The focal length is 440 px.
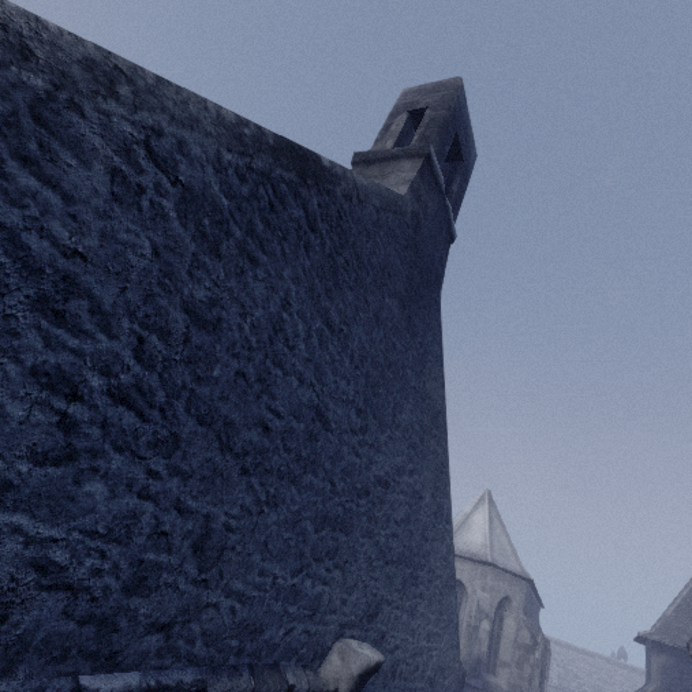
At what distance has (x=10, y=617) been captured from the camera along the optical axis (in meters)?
2.13

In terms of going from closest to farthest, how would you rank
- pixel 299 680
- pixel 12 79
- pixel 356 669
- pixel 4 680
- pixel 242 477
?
pixel 12 79, pixel 4 680, pixel 242 477, pixel 299 680, pixel 356 669

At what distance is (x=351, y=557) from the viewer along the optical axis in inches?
201

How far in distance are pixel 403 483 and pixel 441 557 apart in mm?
2321

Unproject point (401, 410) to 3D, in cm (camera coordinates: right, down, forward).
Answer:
(80, 90, 612)

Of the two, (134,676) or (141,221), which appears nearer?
(141,221)

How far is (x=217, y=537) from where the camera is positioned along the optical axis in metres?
3.26

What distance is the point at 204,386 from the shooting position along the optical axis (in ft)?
9.87

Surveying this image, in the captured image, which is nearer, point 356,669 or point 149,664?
point 149,664

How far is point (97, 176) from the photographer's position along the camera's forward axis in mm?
2272

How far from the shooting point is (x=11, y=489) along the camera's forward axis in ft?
6.80

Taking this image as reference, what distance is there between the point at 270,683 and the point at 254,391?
103 inches

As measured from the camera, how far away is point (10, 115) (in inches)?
76.2

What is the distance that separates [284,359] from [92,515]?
177 centimetres

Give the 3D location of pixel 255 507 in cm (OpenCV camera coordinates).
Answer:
(-72, 131, 361)

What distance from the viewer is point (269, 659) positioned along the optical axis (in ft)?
13.1

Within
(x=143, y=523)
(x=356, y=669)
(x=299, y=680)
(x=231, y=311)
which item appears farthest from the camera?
(x=356, y=669)

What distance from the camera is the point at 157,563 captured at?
2.81 metres

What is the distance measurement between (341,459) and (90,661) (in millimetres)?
2765

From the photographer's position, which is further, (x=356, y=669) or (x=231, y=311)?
(x=356, y=669)

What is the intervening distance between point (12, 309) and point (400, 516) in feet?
17.6

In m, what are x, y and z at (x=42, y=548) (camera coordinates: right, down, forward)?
(-1.46, 0.98, 2.22)

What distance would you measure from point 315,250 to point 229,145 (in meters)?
1.24
